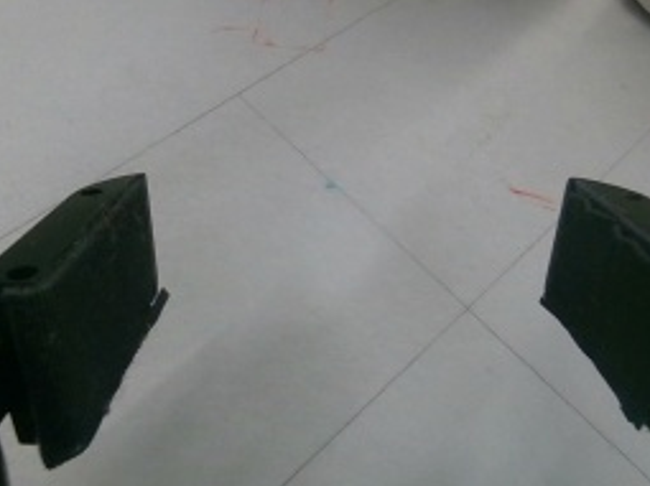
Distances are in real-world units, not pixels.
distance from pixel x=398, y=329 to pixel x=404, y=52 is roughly 9.7cm
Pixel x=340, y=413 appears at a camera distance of 12.5cm.
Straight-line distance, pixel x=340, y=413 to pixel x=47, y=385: 7.1cm.
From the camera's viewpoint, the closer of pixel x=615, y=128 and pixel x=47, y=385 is pixel x=47, y=385.
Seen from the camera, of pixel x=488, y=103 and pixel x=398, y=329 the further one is pixel x=488, y=103.
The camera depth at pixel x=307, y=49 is 18.2cm.
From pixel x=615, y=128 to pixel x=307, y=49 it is 10.1cm.
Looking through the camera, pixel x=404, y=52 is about 18.4cm away.
